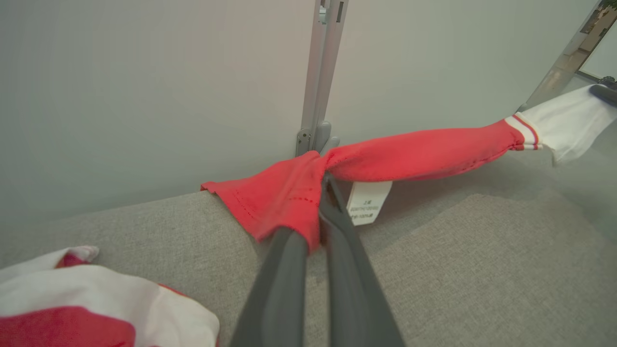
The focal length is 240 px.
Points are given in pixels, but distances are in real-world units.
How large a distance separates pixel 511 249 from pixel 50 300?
376 millimetres

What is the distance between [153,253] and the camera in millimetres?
201

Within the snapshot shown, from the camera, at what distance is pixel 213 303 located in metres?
0.171

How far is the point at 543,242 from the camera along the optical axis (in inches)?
10.15

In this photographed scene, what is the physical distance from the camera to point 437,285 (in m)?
0.202

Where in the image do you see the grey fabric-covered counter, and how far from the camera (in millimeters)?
(482, 270), 218 millimeters

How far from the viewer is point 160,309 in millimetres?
145

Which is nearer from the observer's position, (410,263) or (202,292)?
(202,292)

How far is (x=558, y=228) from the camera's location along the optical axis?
281mm

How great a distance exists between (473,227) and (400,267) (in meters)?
0.120

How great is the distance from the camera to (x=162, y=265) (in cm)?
19.2

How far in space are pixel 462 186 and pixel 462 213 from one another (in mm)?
66

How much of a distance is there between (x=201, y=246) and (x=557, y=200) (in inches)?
19.04

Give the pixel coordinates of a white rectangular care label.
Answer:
(368,203)

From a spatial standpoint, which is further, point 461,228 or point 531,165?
point 531,165

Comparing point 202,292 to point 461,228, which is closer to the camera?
point 202,292

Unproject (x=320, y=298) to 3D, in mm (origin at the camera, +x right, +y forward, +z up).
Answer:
(10, 180, -101)

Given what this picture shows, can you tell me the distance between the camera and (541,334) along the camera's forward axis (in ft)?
0.575

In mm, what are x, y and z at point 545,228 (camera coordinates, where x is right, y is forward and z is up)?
(295, 278, -77)
